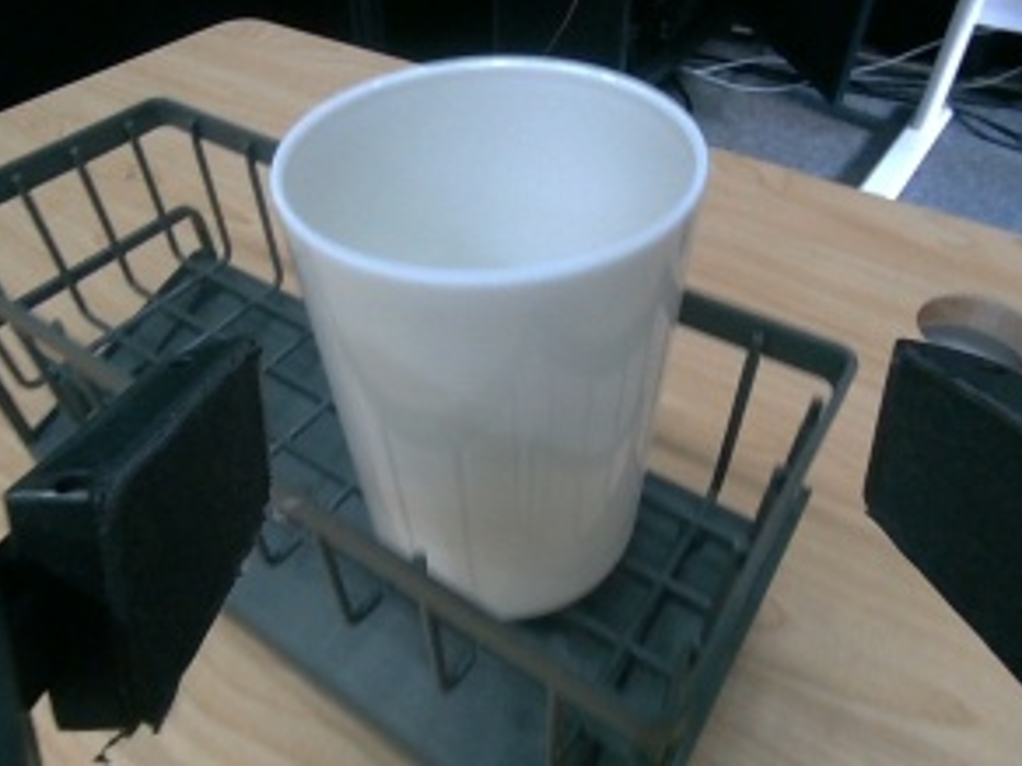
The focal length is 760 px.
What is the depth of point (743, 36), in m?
1.943
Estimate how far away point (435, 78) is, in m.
0.150
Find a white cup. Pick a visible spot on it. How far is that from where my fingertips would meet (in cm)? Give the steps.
Where the fingertips would meet: at (551, 404), depth ≈ 11.2 cm
White cup: at (491, 180), depth ≈ 16.3 cm
Forward = object depth - fingertip depth = 16.3 - 11.2 = 5.1 cm
Right of the fingertips ≈ -0.9 cm
Down from the fingertips ≈ -4.4 cm
Straight-line distance = √(forward² + right² + down²) = √(5.1² + (-0.9)² + (-4.4)²) = 6.8 cm
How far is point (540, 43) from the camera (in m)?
1.476
